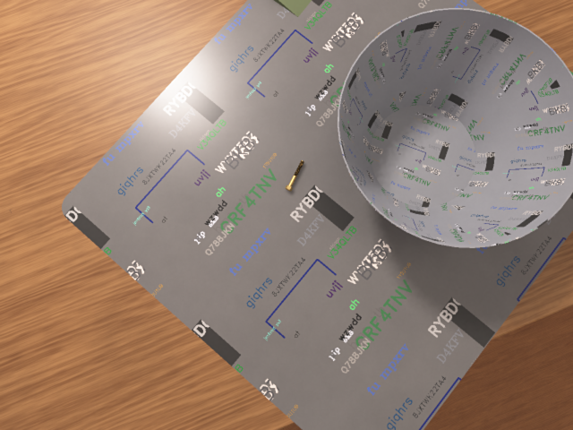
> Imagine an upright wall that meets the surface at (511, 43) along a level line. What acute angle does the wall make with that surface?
approximately 19 degrees
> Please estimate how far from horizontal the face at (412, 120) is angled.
approximately 0 degrees
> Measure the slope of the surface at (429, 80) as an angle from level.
approximately 59 degrees
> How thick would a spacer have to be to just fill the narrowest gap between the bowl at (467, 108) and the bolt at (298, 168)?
approximately 56 mm
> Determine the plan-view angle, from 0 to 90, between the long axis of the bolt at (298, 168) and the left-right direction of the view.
approximately 63 degrees
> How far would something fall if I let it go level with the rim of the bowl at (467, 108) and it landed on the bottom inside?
approximately 88 mm
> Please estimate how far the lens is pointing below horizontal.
approximately 83 degrees
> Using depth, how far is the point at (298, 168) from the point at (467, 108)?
approximately 178 mm
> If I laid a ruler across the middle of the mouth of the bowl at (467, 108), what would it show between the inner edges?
approximately 192 mm
